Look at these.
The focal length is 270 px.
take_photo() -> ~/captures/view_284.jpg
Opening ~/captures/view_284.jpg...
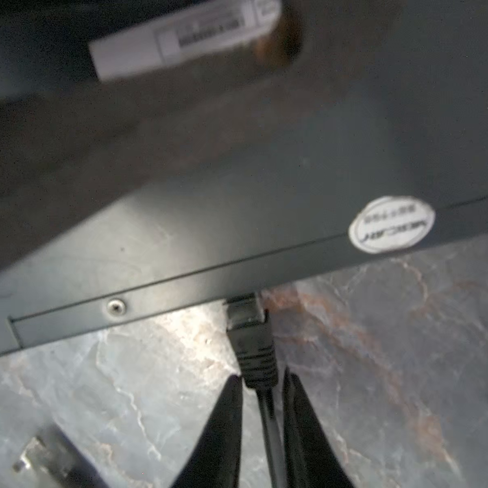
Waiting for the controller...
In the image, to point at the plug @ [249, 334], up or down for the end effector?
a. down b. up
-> b
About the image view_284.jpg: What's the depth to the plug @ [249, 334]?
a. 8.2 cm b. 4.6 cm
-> a
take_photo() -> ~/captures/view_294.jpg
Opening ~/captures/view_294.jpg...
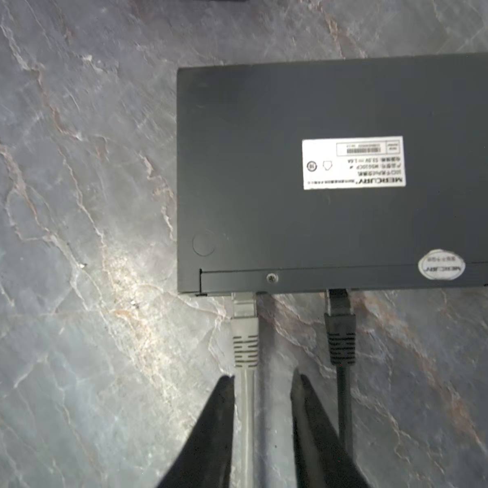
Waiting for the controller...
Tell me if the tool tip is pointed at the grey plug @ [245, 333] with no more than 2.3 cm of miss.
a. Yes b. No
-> a
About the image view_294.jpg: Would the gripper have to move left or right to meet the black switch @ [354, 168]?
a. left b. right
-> b
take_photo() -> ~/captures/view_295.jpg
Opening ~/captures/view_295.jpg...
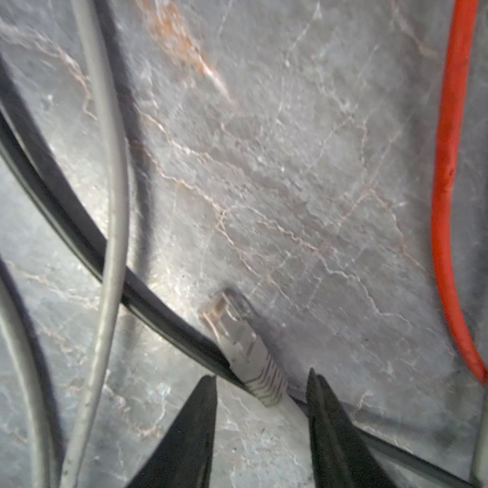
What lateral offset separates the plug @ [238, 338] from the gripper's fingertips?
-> Left 0.7 cm
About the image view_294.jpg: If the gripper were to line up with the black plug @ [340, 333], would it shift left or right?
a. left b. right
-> b
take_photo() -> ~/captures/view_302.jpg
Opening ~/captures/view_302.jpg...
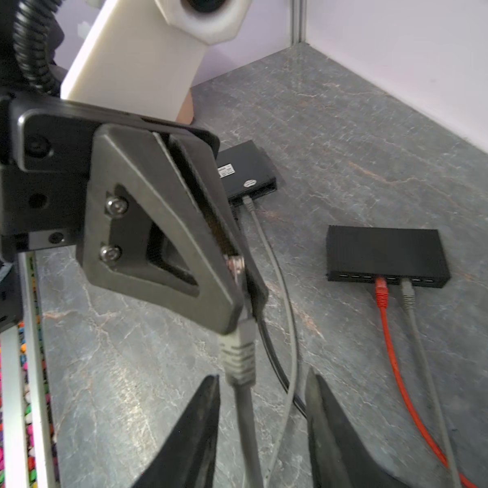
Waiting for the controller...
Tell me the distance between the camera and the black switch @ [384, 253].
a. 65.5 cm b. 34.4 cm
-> b
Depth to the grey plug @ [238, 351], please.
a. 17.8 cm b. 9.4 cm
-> b
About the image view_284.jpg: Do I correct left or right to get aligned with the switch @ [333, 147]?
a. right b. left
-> a
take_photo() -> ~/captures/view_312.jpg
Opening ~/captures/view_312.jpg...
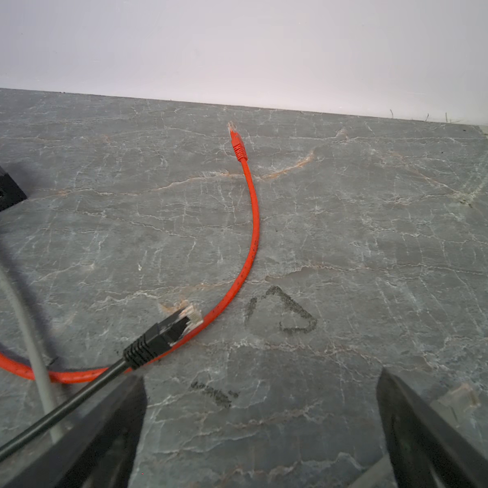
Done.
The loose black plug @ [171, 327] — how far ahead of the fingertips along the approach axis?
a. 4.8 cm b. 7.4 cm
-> a
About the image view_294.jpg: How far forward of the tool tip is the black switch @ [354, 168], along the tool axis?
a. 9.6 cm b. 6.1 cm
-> b
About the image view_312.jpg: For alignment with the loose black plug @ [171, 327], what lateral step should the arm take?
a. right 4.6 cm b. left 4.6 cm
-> b
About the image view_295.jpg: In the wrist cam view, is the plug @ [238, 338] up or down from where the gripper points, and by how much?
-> Up 1.2 cm
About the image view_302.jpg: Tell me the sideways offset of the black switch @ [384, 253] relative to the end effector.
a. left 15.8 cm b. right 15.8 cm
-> b
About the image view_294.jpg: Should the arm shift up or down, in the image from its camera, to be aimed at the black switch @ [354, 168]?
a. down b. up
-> b
